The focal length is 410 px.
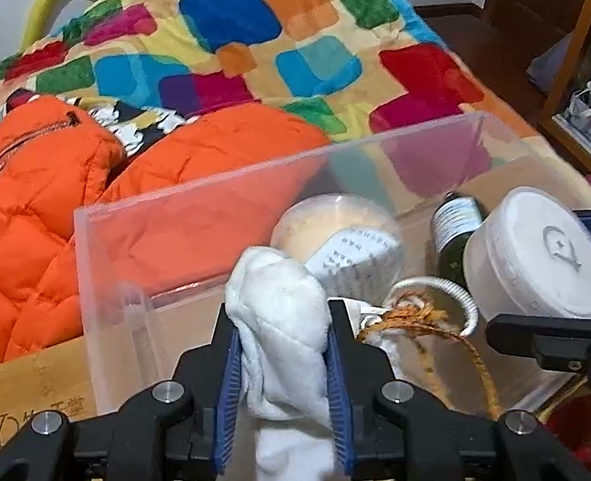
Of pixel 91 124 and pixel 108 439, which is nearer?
pixel 108 439

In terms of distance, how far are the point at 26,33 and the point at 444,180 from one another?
152.7cm

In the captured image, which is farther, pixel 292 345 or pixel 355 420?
pixel 292 345

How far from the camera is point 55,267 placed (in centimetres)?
24.9

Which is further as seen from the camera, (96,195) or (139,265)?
(96,195)

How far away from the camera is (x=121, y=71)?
0.55 meters

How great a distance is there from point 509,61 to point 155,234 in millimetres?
2085

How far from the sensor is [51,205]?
259 millimetres

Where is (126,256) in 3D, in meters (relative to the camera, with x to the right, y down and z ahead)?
(-0.086, 0.009, 0.196)

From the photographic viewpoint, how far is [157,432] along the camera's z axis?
0.07 metres

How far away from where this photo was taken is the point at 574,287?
12.9cm

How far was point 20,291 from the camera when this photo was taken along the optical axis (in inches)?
9.65

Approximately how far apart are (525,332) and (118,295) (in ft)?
0.60

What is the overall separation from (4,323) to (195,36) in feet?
1.85

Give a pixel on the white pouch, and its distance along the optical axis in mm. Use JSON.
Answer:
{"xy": [286, 314], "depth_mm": 102}

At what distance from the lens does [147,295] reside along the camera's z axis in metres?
0.22

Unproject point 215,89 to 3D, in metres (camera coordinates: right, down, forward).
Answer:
(-0.126, -0.238, 0.602)

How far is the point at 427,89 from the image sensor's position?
55.8cm

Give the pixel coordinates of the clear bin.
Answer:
(127, 248)
